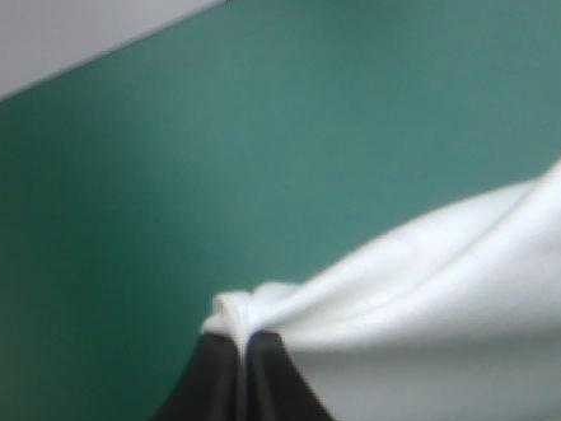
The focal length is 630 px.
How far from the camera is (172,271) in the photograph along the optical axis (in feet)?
1.731

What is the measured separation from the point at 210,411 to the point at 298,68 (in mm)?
559

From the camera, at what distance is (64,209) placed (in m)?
0.569

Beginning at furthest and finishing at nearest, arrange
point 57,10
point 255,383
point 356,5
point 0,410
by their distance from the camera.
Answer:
point 57,10, point 356,5, point 0,410, point 255,383

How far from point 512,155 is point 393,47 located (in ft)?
0.514

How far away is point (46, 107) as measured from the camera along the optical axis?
0.630 m

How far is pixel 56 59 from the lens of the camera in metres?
1.854

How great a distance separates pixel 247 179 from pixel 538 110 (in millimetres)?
260

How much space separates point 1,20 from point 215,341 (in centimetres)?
213.5

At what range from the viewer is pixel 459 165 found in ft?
1.799

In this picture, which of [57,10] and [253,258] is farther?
[57,10]

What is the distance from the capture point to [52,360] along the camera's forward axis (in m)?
0.500

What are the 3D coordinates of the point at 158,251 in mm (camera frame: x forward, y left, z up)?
(538, 106, -35)

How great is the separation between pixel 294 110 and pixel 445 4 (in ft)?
0.617

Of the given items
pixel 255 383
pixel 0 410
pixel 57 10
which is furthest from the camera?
pixel 57 10

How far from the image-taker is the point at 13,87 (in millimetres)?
1824

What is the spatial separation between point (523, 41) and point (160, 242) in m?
0.381

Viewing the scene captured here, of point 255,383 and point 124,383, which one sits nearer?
point 255,383

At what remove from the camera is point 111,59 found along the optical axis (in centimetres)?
65.2

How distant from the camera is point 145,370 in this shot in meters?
0.489

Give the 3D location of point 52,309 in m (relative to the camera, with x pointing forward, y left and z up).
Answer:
(0.521, 0.192, -0.084)

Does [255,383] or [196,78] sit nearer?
[255,383]

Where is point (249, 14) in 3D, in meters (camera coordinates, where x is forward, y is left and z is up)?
(0.660, 0.032, 0.205)
